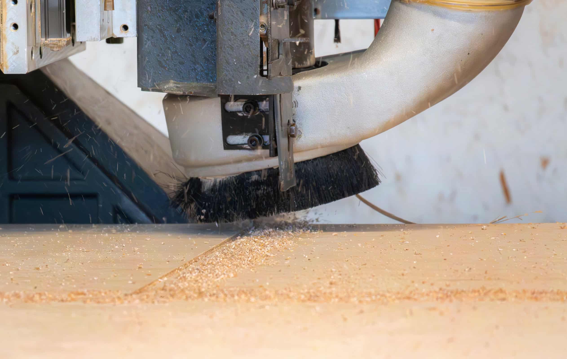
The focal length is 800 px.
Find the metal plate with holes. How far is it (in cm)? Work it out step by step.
Location: (245, 122)
Edges: (241, 95), (250, 149)
Size in the image = √((250 − 241)² + (149 − 95)²) = 55 px
Physical size ≈ 6.1 cm
Depth = focal length × physical size ÷ size in the image = 800 × 6.1 ÷ 55 = 88.7 cm
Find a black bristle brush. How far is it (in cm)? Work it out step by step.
Location: (269, 193)
Edges: (175, 205), (376, 170)
Size in the image = √((376 − 175)² + (205 − 170)²) = 204 px
Physical size ≈ 24.2 cm
Depth = focal length × physical size ÷ size in the image = 800 × 24.2 ÷ 204 = 94.9 cm
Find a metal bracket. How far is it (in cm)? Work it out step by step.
Location: (284, 140)
Edges: (282, 93), (286, 189)
Size in the image = √((286 − 282)² + (189 − 93)²) = 96 px
Physical size ≈ 10.6 cm
Depth = focal length × physical size ÷ size in the image = 800 × 10.6 ÷ 96 = 88.3 cm
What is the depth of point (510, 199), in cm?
136.9
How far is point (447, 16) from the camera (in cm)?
86.1
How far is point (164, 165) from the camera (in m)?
1.235
